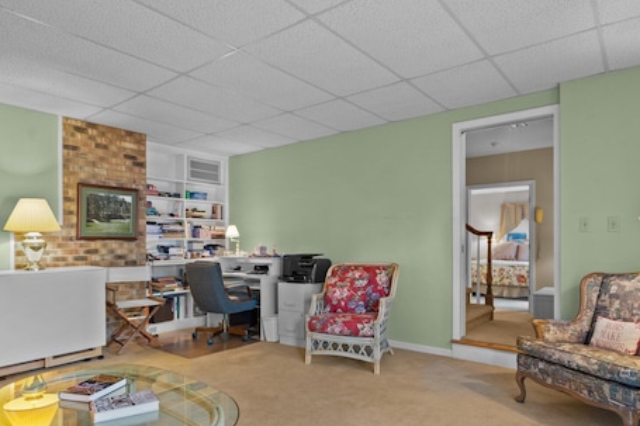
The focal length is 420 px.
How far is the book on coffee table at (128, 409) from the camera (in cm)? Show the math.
Opposite edges: (90, 412), (159, 399)
Real size ≈ 31.8 cm
Apparent size = √((159 - 90)² + (412 - 399)²) = 70 px
Depth = focal length × real size / apparent size = 420 × 31.8 / 70 = 190.8 cm
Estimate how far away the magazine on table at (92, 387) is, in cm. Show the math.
Opposite edges: (60, 400), (124, 377)
Real size ≈ 33.7 cm
Apparent size = √((124 - 60)² + (400 - 377)²) = 68 px
Depth = focal length × real size / apparent size = 420 × 33.7 / 68 = 208.1 cm
